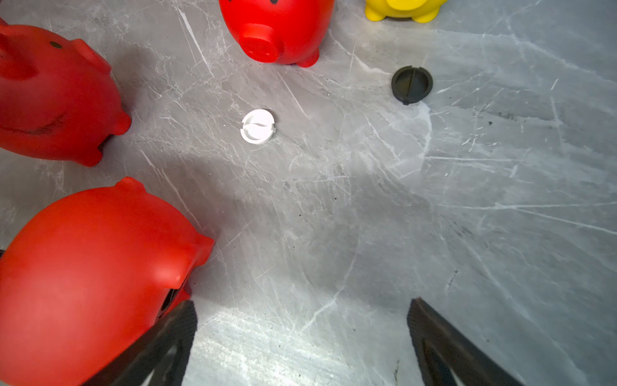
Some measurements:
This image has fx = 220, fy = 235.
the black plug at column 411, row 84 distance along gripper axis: 15.9 centimetres
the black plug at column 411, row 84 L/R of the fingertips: right
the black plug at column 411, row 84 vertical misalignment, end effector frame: 7.9 centimetres up
